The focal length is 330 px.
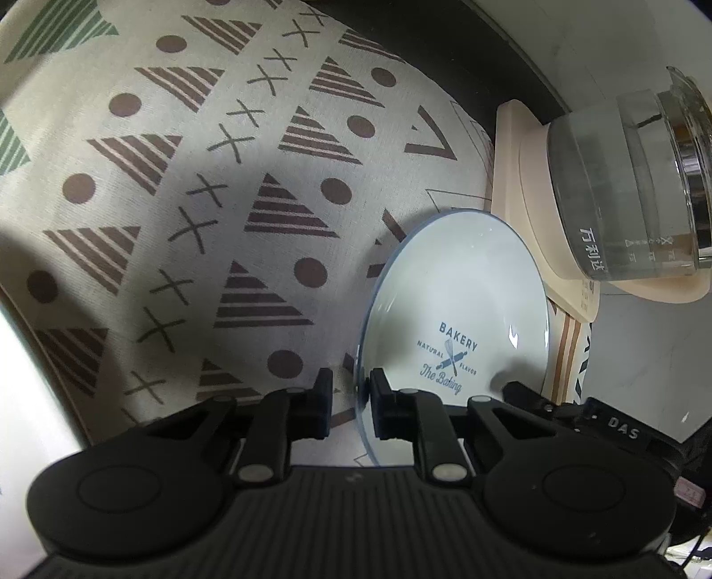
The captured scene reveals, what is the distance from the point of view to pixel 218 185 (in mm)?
140

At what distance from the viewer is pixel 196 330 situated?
0.14 m

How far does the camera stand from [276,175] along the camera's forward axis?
0.508 ft

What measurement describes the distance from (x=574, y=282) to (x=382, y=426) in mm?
273

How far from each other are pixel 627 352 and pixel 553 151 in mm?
838

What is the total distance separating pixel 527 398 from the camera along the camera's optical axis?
7.72 inches

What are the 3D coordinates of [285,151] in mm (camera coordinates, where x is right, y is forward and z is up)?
(-35, 157, 75)

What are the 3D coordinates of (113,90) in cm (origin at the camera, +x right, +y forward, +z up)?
(-11.9, 10.8, 10.3)

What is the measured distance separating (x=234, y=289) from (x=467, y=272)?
0.470ft

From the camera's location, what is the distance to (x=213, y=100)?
13.6 centimetres

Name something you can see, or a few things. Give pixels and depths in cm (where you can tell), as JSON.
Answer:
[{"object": "patterned tablecloth", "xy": [178, 201], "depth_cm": 13.1}, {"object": "glass kettle", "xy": [632, 187]}]

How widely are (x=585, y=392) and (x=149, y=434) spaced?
1.05 metres

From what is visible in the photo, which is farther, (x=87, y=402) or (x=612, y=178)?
(x=612, y=178)

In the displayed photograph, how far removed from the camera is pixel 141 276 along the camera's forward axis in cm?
12.3

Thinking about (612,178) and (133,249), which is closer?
(133,249)

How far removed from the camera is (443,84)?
0.21 m

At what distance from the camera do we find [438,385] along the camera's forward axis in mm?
204

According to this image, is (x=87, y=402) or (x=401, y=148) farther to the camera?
(x=401, y=148)
